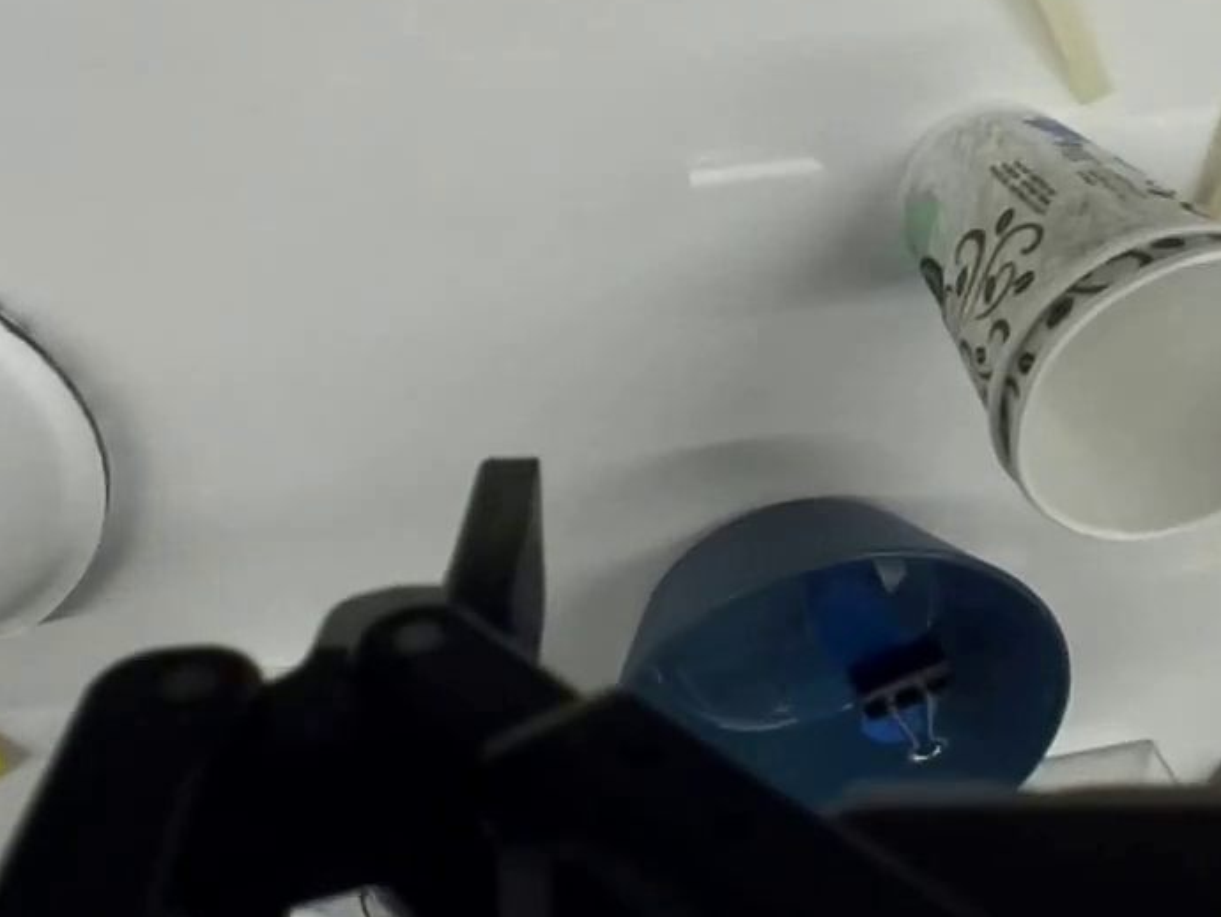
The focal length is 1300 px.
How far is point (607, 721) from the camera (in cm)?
9.5
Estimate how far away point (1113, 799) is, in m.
0.10
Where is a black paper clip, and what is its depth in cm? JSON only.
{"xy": [899, 678], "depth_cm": 44.6}
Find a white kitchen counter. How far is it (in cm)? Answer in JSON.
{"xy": [310, 84], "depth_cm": 36.5}
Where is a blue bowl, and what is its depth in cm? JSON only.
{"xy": [735, 588], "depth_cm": 41.6}
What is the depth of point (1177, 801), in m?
0.10
